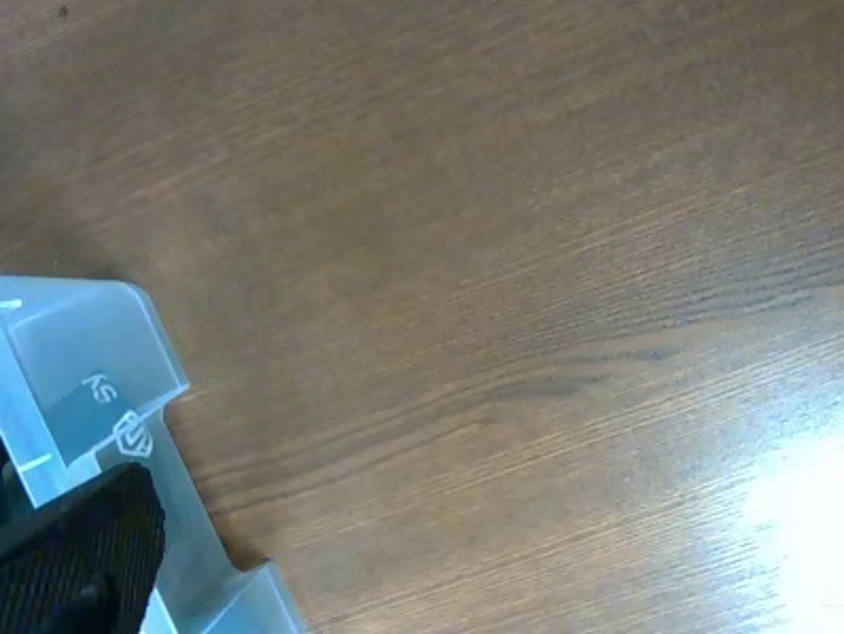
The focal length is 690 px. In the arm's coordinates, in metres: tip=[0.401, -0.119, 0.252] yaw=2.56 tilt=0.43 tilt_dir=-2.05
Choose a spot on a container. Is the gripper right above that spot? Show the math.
Container: at (56, 344)
Spot straight below the gripper: (512, 315)
Error right in the image: about -0.177 m
Error up in the image: about -0.004 m
Image right, in the arm's axes = (cos(yaw), sin(yaw)) = (cos(2.56), sin(2.56)) = (-0.836, 0.549)
Image up, in the arm's axes = (-sin(yaw), cos(yaw)) = (-0.549, -0.836)
Move = error right * image right + error up * image up = -0.177 * (-0.836, 0.549) + (-0.004) * (-0.549, -0.836) = (0.150, -0.094) m
New position = tip + move = (0.401, -0.119) + (0.150, -0.094) = (0.551, -0.213) m
Distance to move = sqrt(0.150^2 + (-0.094)^2) = 0.177 m
Lined up (within 0.02 m)? 0.177 >= 0.02, so no
